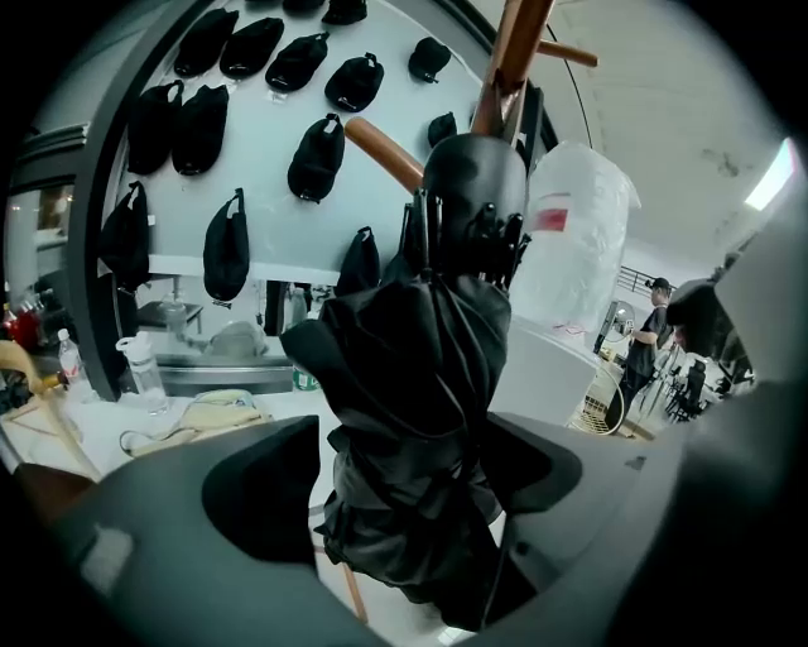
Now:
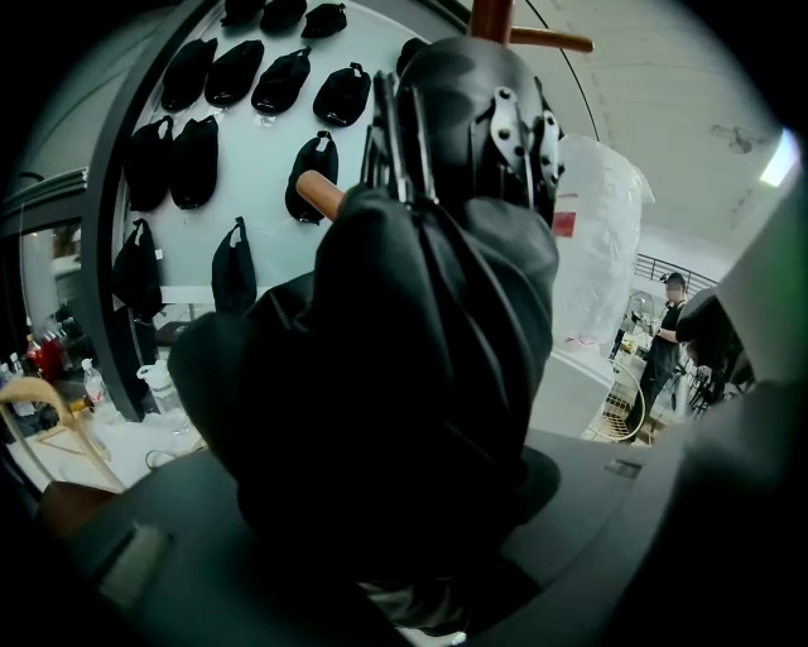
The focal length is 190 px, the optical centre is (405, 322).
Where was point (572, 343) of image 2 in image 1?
[561, 330]
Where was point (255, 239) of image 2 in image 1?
[253, 212]
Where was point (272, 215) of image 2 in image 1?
[272, 190]
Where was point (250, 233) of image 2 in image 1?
[249, 205]
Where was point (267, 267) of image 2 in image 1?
[261, 241]
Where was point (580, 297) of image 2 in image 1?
[569, 286]
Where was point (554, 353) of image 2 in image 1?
[545, 337]
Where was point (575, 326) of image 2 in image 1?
[564, 314]
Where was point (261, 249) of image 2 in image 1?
[258, 222]
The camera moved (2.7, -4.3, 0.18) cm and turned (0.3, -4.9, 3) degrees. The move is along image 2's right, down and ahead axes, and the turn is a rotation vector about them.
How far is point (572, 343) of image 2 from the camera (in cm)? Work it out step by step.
Same point in image 1: (561, 330)
Lens distortion: too large to triangulate
Depth ≈ 32.6 cm
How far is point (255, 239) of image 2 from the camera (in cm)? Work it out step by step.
Same point in image 1: (253, 212)
Lens distortion: too large to triangulate
Depth ≈ 42.9 cm
